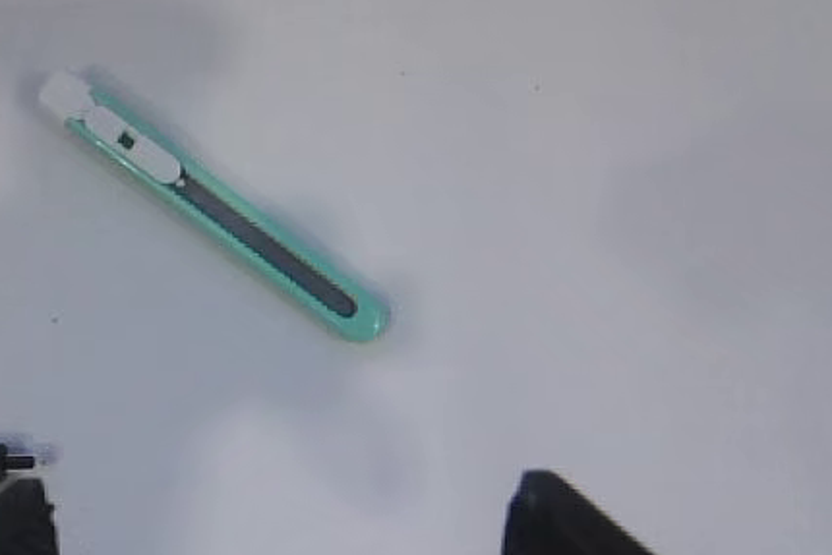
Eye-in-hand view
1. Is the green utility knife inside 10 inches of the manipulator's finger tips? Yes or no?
yes
